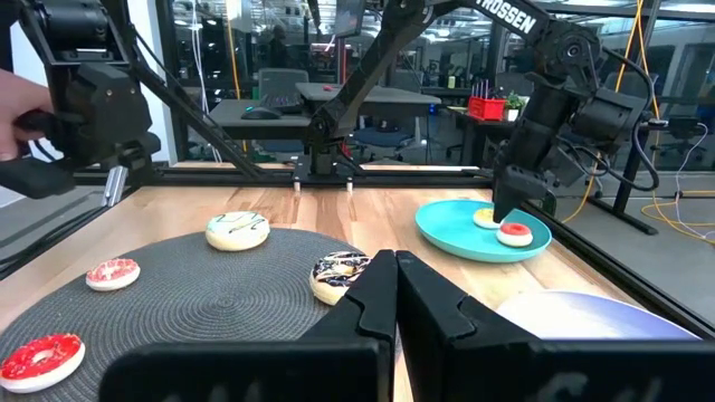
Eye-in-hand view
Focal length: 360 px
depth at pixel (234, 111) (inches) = 55
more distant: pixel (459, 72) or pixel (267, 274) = pixel (459, 72)
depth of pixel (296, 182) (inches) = 30
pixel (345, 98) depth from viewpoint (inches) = 27
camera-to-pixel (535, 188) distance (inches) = 19
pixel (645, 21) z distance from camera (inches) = 117
